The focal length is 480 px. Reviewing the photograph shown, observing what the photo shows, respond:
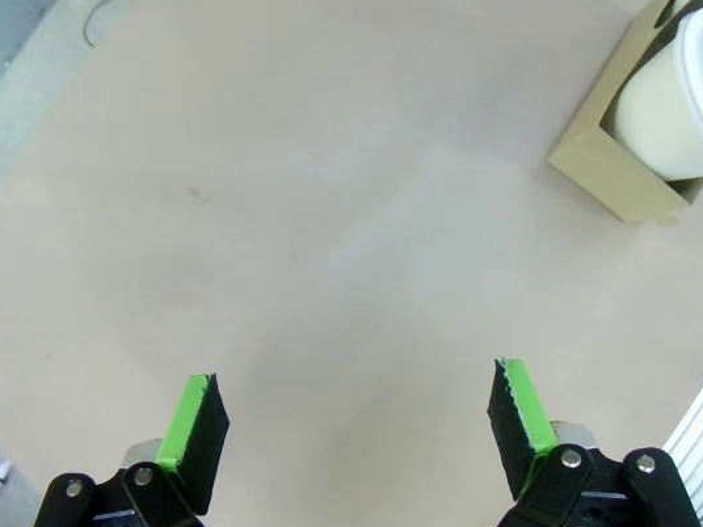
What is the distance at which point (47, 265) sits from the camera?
353mm

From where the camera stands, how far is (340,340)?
340mm

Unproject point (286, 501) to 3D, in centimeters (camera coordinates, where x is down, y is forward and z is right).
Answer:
(18.6, 33.8, -5.1)

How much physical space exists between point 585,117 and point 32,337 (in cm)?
48.1

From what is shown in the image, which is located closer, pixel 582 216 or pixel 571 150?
pixel 571 150

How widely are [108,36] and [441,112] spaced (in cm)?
30.3

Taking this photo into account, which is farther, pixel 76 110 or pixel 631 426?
pixel 76 110

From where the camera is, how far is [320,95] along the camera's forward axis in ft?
1.136

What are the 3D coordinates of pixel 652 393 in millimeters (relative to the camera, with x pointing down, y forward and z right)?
(108, 327, 248)

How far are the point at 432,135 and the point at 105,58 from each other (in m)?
0.292

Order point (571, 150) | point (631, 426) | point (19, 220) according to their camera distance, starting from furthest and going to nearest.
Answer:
point (19, 220)
point (631, 426)
point (571, 150)

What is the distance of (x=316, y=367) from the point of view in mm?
341

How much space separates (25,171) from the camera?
35.7 cm

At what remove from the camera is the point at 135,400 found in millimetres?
347

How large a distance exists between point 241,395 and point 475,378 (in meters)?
0.174

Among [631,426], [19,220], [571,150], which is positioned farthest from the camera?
[19,220]

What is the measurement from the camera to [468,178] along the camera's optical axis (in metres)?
0.339

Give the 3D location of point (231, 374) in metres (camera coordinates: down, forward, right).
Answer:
(0.083, 0.344, -0.090)

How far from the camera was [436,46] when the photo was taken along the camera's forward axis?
13.51 inches

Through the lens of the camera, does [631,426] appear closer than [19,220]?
Yes

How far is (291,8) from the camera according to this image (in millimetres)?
349

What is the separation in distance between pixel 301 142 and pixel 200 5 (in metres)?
0.160

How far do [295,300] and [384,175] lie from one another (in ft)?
0.369
